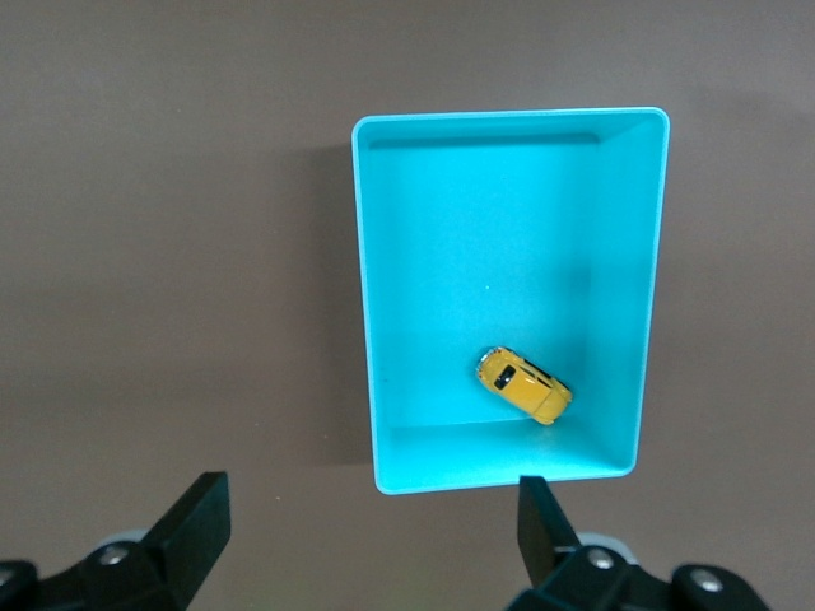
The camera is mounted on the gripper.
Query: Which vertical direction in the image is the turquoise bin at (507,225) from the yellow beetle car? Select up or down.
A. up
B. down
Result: A
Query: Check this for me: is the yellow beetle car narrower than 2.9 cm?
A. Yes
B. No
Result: B
